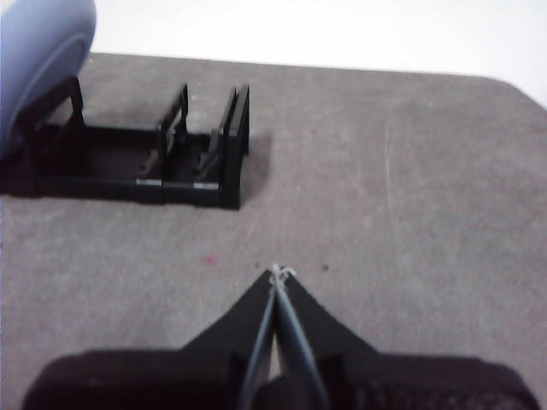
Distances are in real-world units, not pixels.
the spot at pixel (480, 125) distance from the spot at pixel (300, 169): 0.28 metres
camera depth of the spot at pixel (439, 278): 0.29 metres
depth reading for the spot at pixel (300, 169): 0.41 metres
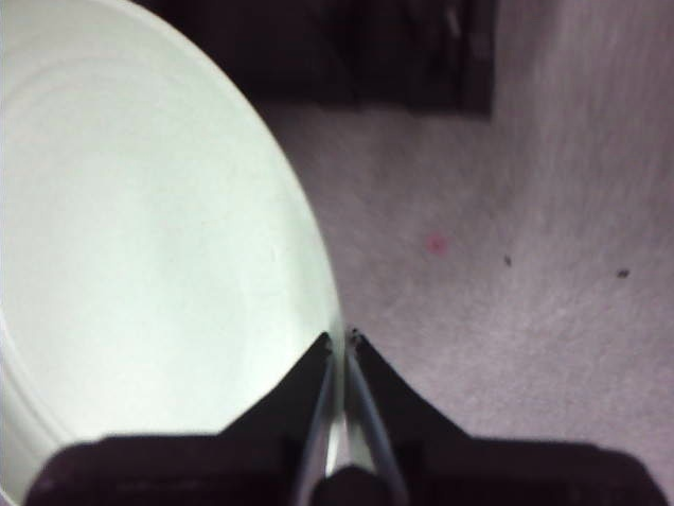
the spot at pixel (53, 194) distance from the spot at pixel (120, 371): 0.07 metres
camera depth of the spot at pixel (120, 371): 0.18 metres
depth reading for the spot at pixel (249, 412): 0.09 metres
